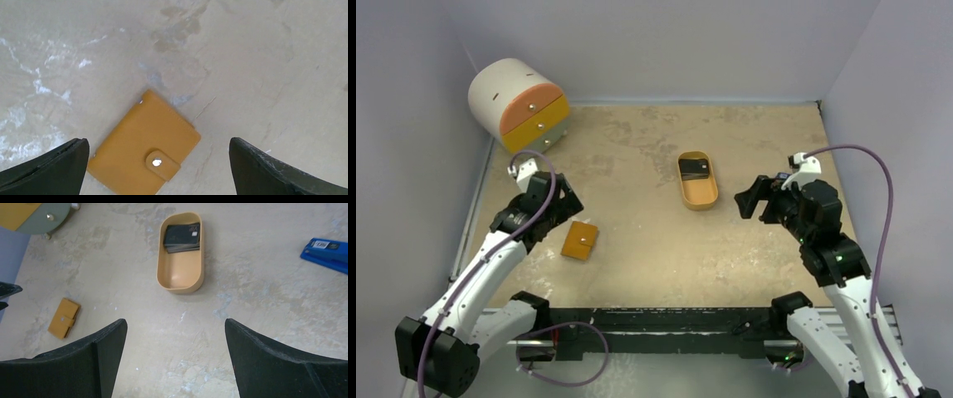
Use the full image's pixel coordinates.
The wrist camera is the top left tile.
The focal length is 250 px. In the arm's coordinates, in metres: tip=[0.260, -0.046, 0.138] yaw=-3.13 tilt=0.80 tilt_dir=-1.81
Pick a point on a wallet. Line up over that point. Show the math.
Wallet: pixel (159, 151)
Going straight down, the gripper lands at: (134, 119)
Gap right in the image ≈ 0.026 m
Gap up in the image ≈ -0.034 m
Image right, in the arm's axes = (cos(yaw), sin(yaw)) = (cos(-3.13), sin(-3.13)) = (-1.000, -0.012)
Image up, in the arm's axes = (-sin(yaw), cos(yaw)) = (0.012, -1.000)
Move = gap right × image right + gap up × image up = 0.026 × (-1.000, -0.012) + (-0.034) × (0.012, -1.000) = (-0.026, 0.034) m
Target = tip + move = (0.260, -0.046) + (-0.026, 0.034) = (0.234, -0.012) m
Length of the move = √((-0.026)² + 0.034²) = 0.043 m
Lined up already (within 0.02 m)? 0.043 ≥ 0.02, so no
